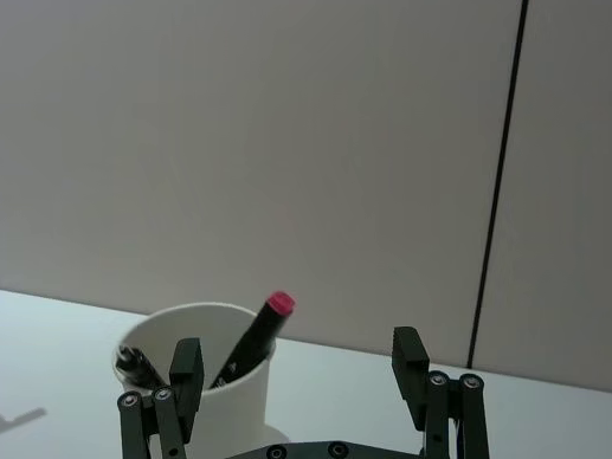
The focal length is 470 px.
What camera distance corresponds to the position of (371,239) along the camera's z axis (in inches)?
15.94

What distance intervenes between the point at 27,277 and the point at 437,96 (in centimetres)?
48.2

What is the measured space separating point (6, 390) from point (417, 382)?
0.388 m

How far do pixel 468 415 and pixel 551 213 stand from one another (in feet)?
0.896

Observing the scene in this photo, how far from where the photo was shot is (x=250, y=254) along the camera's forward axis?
442 millimetres

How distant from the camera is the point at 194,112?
15.80 inches

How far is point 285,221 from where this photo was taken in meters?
0.419

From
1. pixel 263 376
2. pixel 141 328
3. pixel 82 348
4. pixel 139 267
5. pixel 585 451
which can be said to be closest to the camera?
pixel 263 376

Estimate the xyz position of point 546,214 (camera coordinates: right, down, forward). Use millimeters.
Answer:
(182, -11, 360)

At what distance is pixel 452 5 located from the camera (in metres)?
0.323

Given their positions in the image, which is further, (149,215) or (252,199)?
(149,215)

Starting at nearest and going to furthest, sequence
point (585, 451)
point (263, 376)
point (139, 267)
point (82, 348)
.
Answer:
point (263, 376), point (585, 451), point (82, 348), point (139, 267)

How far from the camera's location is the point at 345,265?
42.0 cm

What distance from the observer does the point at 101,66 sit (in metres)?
0.407

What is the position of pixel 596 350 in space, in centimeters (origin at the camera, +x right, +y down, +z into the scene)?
(23.7, 9.9, 39.2)

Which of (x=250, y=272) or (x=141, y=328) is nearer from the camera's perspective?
(x=141, y=328)

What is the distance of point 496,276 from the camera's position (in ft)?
1.276

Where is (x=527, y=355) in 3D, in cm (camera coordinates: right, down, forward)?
(18.9, 10.8, 40.9)

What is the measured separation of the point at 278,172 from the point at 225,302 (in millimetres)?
151

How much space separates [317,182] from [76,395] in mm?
271

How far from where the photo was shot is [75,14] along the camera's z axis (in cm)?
39.4

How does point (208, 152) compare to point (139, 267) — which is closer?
point (208, 152)

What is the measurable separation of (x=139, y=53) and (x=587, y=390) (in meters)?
0.475
